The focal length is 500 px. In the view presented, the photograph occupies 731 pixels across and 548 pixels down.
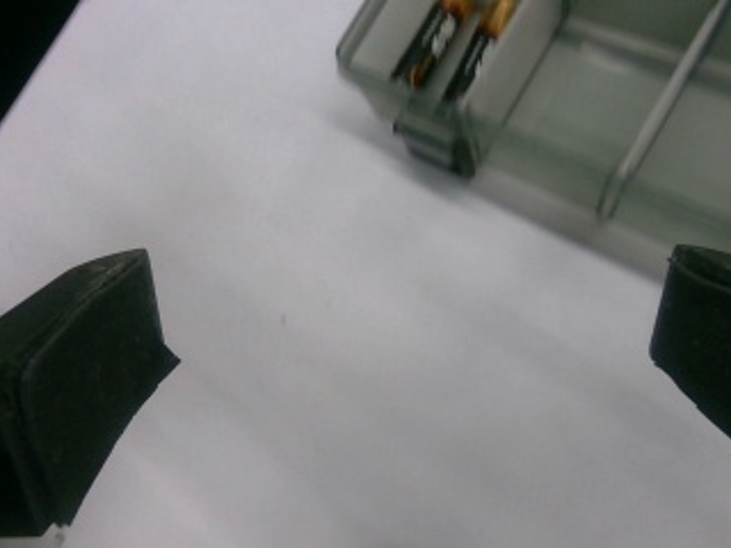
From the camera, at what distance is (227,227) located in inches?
8.52

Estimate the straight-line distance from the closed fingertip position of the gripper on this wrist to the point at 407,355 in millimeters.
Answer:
71

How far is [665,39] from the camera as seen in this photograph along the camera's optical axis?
0.166m

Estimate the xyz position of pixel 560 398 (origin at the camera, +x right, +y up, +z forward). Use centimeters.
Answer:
(6.3, -4.0, 16.0)

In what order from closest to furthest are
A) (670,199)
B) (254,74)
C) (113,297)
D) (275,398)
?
1. (113,297)
2. (670,199)
3. (275,398)
4. (254,74)

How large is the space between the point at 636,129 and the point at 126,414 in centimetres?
17.4

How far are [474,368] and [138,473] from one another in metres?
0.146

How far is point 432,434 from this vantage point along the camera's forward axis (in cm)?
17.1

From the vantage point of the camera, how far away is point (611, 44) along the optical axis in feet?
0.576

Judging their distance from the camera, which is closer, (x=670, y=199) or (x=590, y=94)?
(x=670, y=199)

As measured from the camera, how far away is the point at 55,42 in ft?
0.921

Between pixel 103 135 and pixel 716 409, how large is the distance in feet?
0.898

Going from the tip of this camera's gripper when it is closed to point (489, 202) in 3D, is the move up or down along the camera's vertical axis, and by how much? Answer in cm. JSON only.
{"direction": "up", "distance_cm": 3.3}

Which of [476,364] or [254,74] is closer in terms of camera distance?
[476,364]

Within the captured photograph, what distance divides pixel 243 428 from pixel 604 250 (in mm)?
148

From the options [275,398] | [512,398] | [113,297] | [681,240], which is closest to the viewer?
[113,297]

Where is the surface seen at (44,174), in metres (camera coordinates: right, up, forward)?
(-0.170, 0.053, 0.262)

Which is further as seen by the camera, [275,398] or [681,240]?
[275,398]

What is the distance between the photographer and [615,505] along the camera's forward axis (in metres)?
0.150

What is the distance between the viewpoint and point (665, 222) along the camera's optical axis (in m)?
0.138

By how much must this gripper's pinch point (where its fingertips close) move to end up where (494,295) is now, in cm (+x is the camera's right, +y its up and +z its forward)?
(3.5, -0.1, 6.1)

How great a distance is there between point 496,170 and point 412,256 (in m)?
0.044

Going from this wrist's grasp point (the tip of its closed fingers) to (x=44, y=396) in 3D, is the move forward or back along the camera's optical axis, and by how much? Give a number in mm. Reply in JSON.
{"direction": "back", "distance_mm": 55}

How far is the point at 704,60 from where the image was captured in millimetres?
165

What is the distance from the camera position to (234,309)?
20.7 cm

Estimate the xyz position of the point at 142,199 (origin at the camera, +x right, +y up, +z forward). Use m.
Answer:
(-0.105, 0.035, 0.236)

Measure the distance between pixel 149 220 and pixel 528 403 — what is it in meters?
0.182
